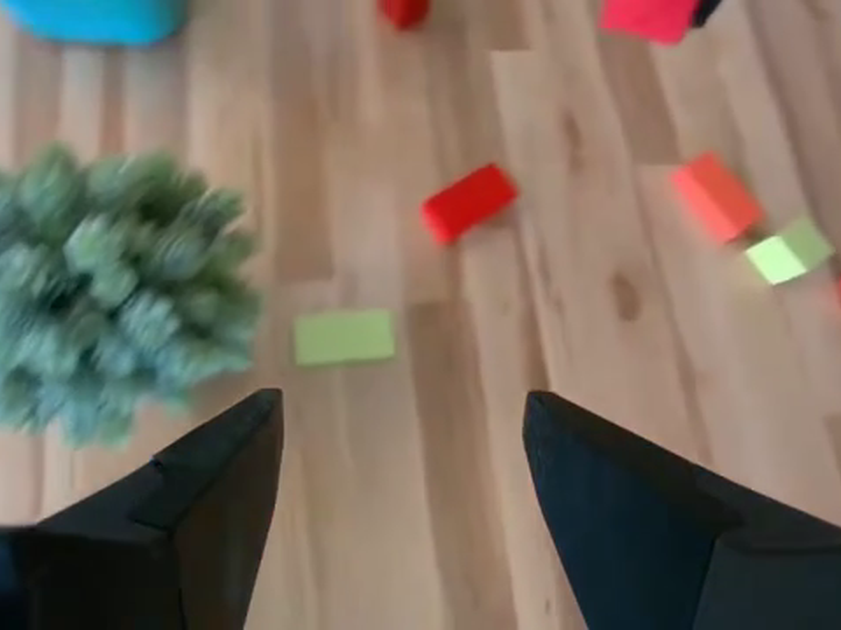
Prompt: If the image were mirrored left-to-right, which side would the red block at (470, 202) be on relative to the cube at (798, 251), left or right?
Response: right

Prompt: To get the cube at (798, 251) more centred, should the arm rotate the camera a bit right?
Response: yes

Prompt: If the robot's rightward approach in the camera view was meant to end in line with the red block at (470, 202), which error did it make, stopped short or overshot?
Response: stopped short

